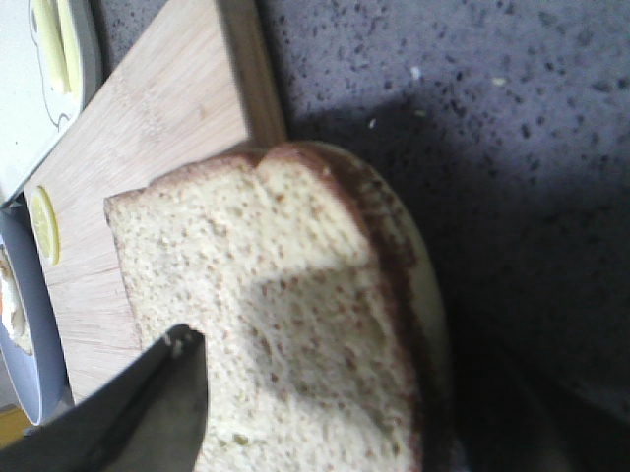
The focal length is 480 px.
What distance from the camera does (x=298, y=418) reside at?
0.418ft

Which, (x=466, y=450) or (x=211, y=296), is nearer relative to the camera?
(x=466, y=450)

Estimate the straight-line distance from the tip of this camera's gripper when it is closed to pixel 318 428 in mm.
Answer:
20

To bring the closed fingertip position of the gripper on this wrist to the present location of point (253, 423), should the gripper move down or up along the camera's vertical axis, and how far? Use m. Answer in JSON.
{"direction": "down", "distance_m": 0.027}

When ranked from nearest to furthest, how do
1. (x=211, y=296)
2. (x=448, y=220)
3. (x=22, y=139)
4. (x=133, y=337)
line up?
(x=448, y=220), (x=211, y=296), (x=133, y=337), (x=22, y=139)

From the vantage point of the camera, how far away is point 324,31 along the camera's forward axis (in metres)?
0.145

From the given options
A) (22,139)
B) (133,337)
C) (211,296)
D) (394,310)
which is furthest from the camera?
(22,139)

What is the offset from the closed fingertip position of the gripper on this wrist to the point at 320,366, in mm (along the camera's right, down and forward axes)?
(-1, 2, 0)

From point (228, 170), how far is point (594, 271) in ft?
0.294

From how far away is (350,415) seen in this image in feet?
0.367

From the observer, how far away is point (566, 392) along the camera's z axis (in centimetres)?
8.0

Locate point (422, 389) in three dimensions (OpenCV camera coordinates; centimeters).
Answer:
(2.2, 3.3, 9.7)

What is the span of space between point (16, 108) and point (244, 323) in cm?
38.4

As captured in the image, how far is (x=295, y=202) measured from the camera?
0.115 metres

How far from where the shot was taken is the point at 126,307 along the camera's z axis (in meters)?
0.262

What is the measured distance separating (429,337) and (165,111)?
140 millimetres

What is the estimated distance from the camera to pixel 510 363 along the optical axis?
8.9cm

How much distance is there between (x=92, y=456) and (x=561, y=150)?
0.327 ft

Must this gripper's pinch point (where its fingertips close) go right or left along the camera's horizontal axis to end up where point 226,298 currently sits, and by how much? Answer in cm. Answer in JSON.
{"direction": "left", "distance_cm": 2.8}

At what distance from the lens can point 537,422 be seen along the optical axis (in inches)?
2.80

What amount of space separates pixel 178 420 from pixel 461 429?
59mm

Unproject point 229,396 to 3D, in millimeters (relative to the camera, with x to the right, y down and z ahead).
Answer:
(-26, 54, 152)

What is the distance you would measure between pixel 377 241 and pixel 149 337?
13.0cm

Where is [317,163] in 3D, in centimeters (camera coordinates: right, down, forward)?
(0.1, -1.4, 10.8)

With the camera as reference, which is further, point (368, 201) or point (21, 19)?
point (21, 19)

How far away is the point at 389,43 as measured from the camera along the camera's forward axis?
0.128 metres
